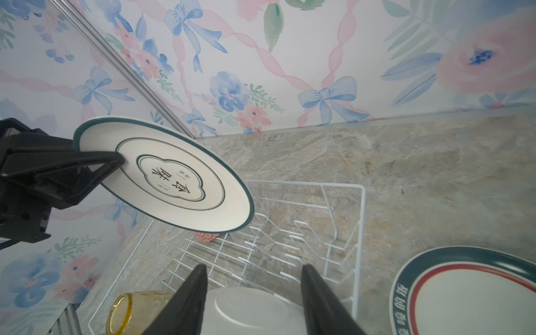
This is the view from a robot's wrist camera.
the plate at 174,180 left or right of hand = left
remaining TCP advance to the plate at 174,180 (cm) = 11.4
